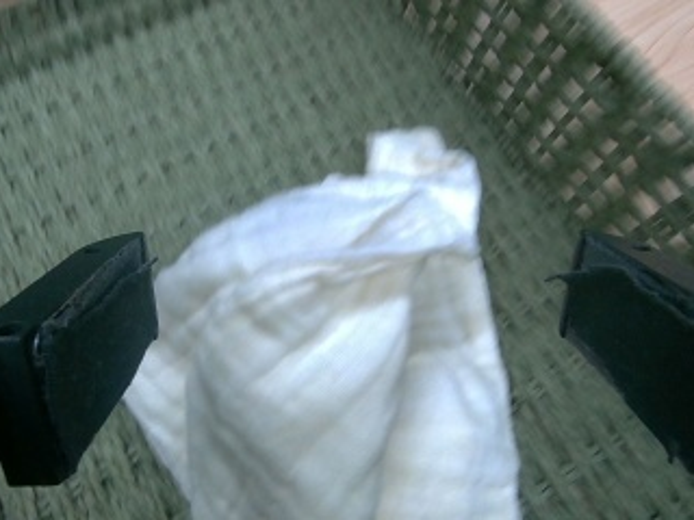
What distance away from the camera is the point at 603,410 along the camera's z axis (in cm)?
16.9

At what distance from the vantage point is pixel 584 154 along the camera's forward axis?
0.170 metres

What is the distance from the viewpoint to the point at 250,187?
0.191m

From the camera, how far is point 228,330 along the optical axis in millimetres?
117

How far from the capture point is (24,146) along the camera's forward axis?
0.191 meters

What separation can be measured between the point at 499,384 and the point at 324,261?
80 mm

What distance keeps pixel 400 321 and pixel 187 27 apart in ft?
0.593

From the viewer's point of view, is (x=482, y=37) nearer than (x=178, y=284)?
No

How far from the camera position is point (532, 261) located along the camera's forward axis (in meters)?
0.186

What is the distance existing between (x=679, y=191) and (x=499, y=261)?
6.1 cm

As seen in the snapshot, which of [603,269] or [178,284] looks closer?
[603,269]

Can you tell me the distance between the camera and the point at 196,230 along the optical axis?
0.602 feet

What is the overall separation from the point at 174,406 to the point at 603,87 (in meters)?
0.170

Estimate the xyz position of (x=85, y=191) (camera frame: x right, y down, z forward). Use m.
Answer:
(-0.106, -0.028, 0.186)

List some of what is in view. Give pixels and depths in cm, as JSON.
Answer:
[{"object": "blurred weave", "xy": [560, 120], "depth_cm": 17.1}]

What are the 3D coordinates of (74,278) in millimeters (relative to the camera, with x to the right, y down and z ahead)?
(-43, 3, 72)

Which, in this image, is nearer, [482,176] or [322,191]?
[322,191]

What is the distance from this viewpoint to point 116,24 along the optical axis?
216 mm
